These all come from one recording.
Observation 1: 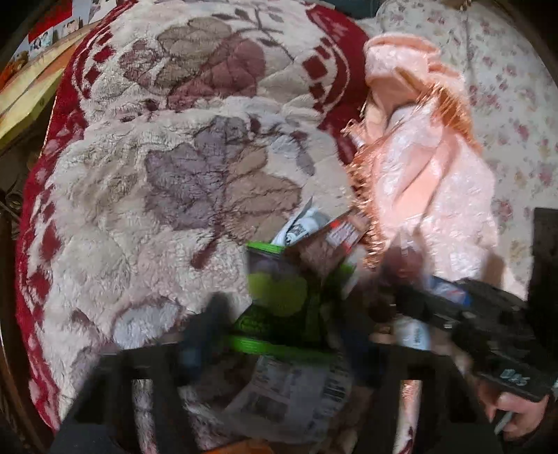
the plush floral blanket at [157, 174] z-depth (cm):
14
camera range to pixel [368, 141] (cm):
24
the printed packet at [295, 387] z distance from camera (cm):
9
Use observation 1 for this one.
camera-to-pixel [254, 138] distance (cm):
18
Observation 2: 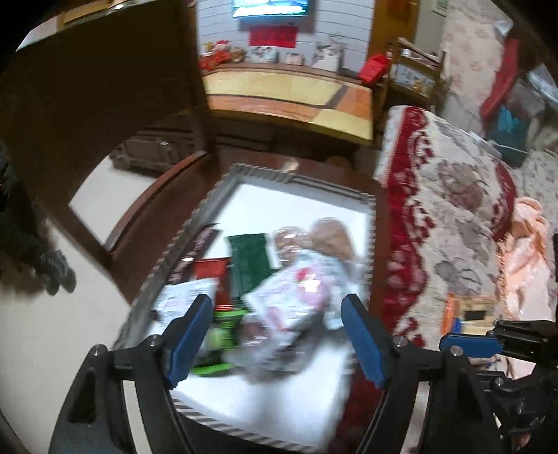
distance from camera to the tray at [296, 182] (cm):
32
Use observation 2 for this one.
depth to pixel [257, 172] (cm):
33
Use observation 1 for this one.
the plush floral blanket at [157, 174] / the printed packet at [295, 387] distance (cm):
17
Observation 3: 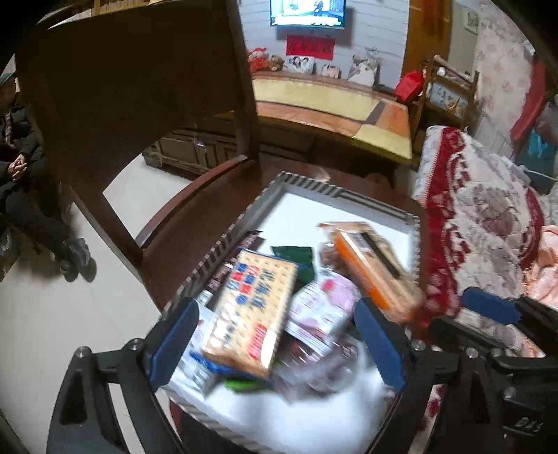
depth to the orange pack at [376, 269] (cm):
17
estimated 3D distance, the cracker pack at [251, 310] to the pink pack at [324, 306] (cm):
6
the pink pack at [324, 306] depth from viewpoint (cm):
17
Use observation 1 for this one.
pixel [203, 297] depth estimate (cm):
12
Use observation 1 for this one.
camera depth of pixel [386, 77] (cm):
18
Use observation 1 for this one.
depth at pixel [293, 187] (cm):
18
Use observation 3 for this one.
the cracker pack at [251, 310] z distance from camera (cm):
17
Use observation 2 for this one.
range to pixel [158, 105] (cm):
26
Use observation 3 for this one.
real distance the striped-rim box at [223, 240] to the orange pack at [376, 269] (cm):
17
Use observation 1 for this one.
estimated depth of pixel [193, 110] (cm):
19
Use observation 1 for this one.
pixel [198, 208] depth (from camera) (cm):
14
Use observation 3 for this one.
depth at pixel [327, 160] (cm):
61
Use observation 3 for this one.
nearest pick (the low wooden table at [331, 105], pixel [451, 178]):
pixel [451, 178]
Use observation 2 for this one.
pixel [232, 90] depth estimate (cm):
69
